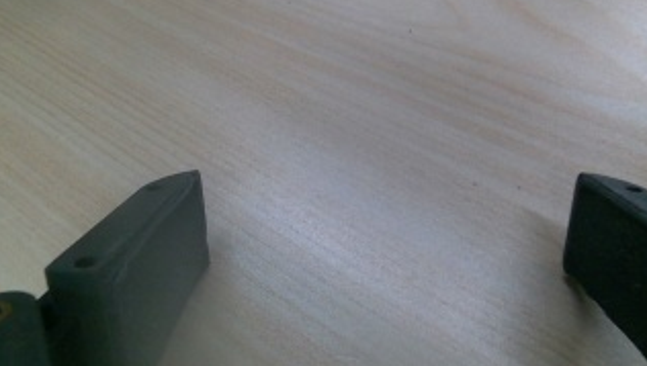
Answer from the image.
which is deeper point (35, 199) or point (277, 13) point (277, 13)
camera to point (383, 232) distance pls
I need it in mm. 105 millimetres
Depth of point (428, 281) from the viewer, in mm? 99 millimetres
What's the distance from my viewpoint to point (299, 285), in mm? 100 millimetres
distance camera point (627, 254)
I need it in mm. 64 millimetres
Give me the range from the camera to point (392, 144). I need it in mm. 116 millimetres
